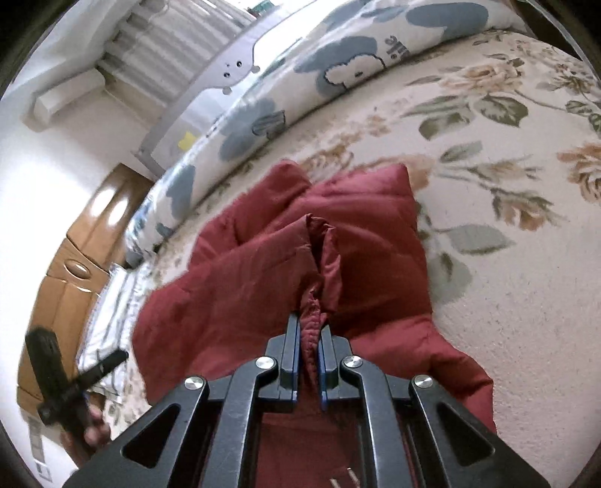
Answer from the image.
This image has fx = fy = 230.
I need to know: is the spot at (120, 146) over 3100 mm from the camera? no
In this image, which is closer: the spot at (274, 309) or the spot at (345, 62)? spot at (274, 309)
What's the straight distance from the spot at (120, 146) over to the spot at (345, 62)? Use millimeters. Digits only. 1881
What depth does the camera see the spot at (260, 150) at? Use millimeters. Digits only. 625
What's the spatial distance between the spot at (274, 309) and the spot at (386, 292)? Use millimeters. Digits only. 70
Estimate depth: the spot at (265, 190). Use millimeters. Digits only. 294
